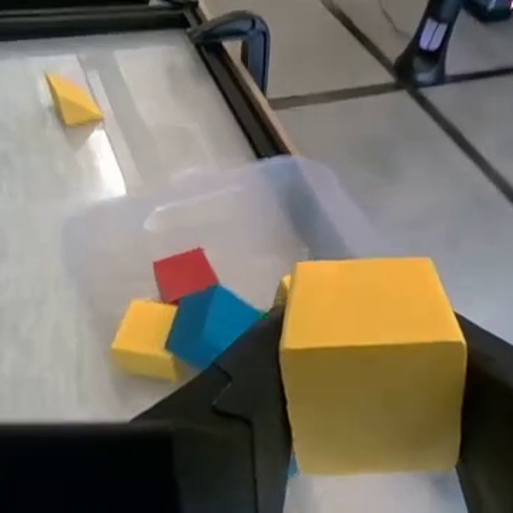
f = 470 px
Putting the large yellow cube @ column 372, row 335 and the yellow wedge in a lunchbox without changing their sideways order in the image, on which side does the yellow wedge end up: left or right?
Left.
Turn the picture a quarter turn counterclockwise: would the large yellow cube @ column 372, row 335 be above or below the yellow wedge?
Above.
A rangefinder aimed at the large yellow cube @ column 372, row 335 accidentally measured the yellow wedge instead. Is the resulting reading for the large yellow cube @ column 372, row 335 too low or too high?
Too high.
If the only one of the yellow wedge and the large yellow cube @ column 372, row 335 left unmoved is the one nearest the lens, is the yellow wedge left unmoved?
No.
